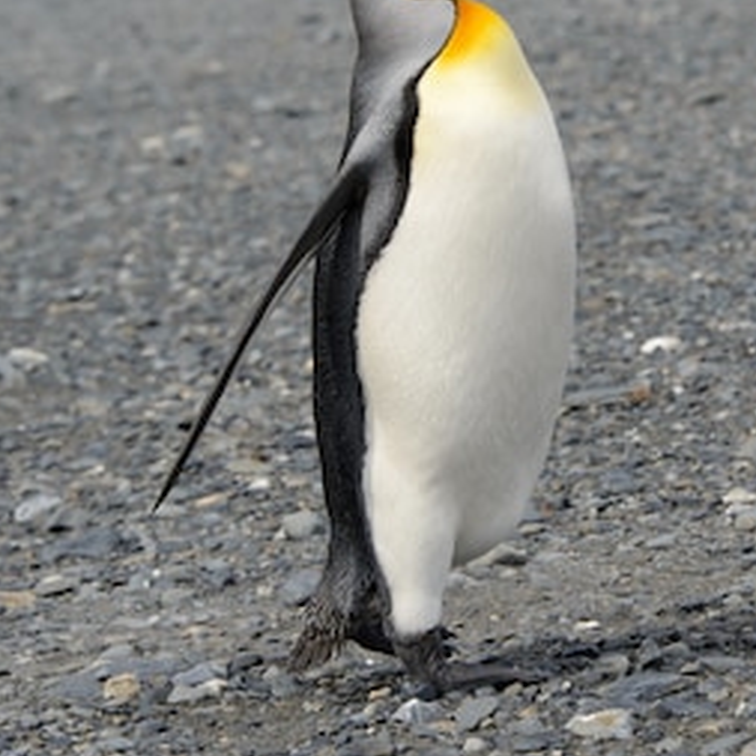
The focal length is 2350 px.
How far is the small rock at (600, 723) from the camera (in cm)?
390.0
